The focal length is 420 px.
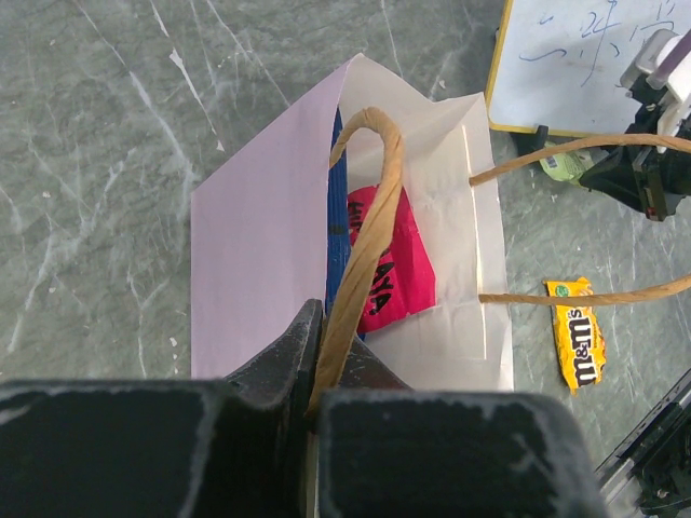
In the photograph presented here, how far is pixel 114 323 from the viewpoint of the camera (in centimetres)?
30.5

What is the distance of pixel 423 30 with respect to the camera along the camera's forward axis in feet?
1.540

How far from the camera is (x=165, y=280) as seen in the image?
323mm

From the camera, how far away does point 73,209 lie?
307 millimetres

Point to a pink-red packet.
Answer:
(389, 264)

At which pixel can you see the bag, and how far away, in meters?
(249, 260), 0.217 meters

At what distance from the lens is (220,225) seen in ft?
0.860

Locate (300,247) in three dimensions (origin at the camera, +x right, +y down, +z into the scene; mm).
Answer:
(-17, -6, 169)

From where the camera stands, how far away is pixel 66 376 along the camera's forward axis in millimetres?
288

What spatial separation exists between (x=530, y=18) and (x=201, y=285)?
0.398 metres

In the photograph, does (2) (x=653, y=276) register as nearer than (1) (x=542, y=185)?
No

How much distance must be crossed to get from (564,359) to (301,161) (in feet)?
1.296

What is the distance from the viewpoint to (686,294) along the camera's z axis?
0.565 metres

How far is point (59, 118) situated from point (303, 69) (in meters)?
0.210

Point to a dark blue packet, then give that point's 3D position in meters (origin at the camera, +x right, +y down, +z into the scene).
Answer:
[340, 231], at (-0.002, -0.012, 0.172)

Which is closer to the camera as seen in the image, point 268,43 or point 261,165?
point 261,165

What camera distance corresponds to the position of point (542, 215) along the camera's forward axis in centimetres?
48.7

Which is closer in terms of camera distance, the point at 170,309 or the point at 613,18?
the point at 170,309

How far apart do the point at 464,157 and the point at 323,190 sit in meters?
0.089

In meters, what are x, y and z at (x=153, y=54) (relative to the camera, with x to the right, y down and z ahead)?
(-0.160, -0.174, 0.350)
